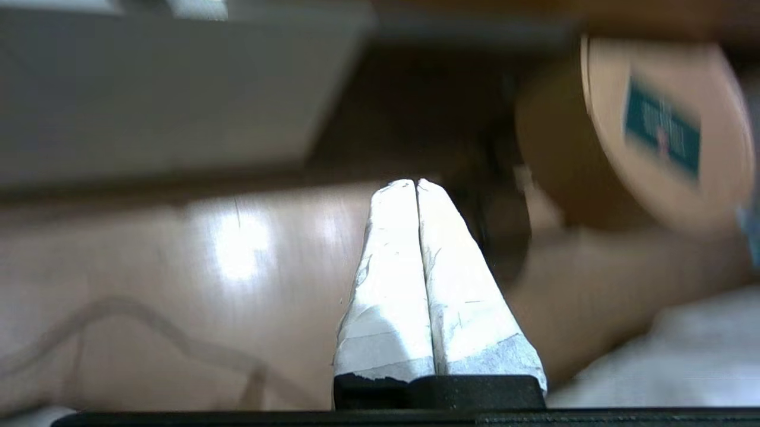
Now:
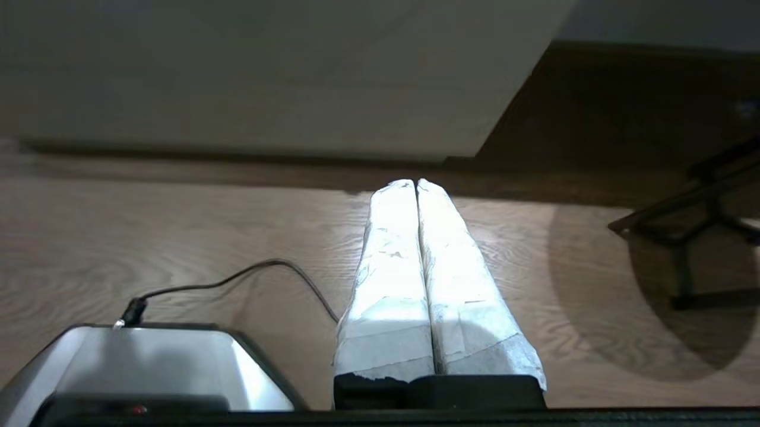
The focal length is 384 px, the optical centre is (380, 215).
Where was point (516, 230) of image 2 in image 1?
[349, 215]
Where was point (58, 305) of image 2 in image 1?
out of view
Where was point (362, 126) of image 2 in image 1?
[173, 148]
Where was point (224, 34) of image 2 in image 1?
out of view
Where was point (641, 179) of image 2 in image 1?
[443, 152]
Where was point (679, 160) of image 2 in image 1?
[468, 131]
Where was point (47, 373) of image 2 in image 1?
out of view
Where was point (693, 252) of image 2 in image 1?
[485, 204]
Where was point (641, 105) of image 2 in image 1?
[435, 86]
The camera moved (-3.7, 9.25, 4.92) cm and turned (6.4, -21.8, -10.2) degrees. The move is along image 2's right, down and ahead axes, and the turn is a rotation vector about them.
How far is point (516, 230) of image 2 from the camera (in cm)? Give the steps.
Match in image 1: (349, 215)
Lens distortion: small
Without the rotation = (349, 215) rotated by (-6.4, 21.8, 10.2) degrees = (495, 267)
Disparity in y = 267 - 230 = 37 px
Pixels from centre = 267 - 215 = 52 px
Depth = (focal length · move down - pixels from centre · move ahead) / disparity = (384 · 9.25 - 52 · 4.92) / 37 = (3552 - 255.84) / 37 = 3296.16 / 37 = 89.1 cm
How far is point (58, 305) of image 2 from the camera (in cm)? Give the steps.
Match in image 1: out of view, so can't triangulate
Estimated depth ≈ 81.4 cm
